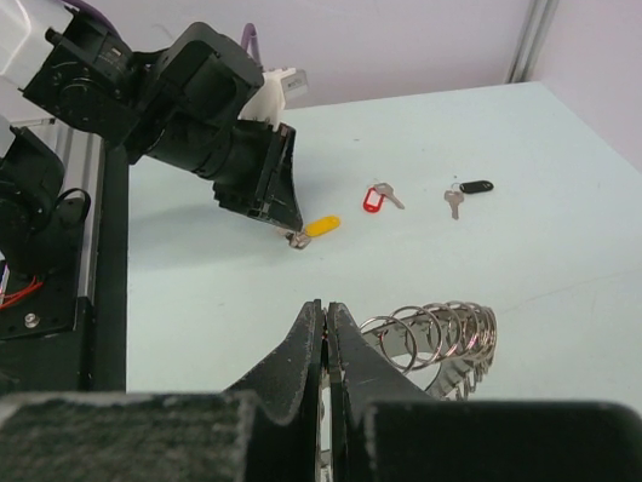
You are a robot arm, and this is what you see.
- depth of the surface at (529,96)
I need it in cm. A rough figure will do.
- The camera is 82cm from the surface at (529,96).
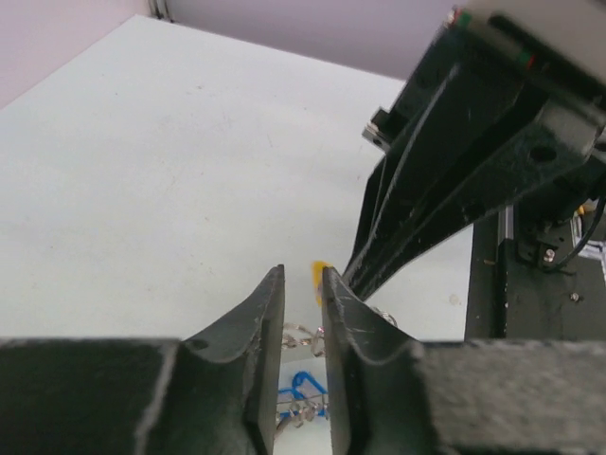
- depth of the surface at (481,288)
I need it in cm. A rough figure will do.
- The camera is 44cm from the surface at (481,288).
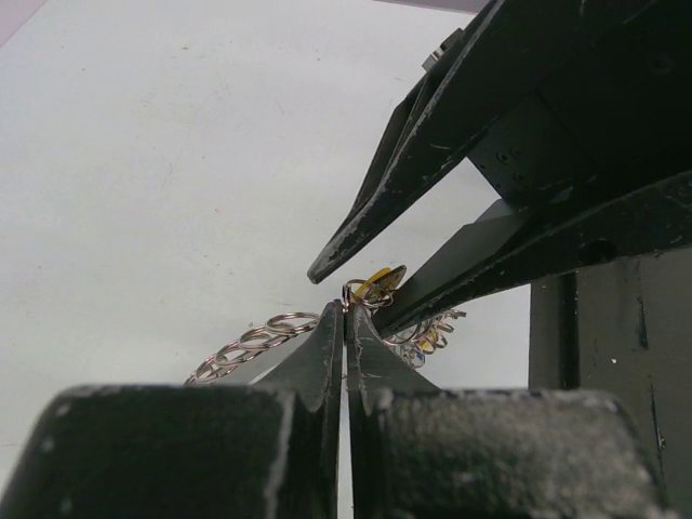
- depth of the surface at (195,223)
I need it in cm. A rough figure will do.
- The camera is 43cm from the surface at (195,223).
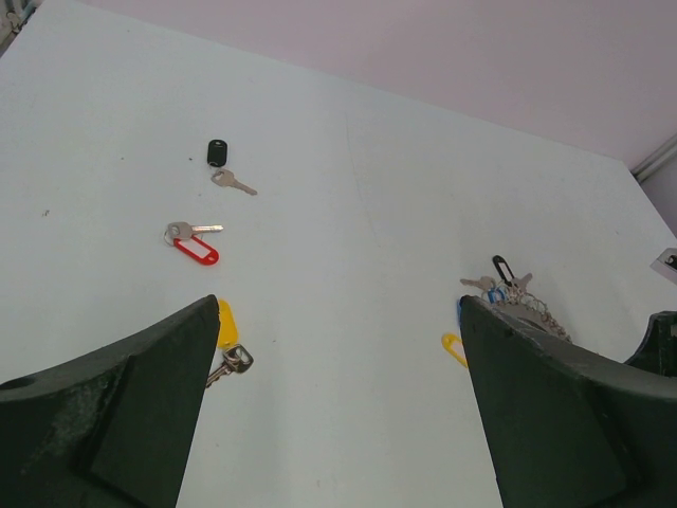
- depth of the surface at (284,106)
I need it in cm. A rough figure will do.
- The camera is 60cm from the surface at (284,106).
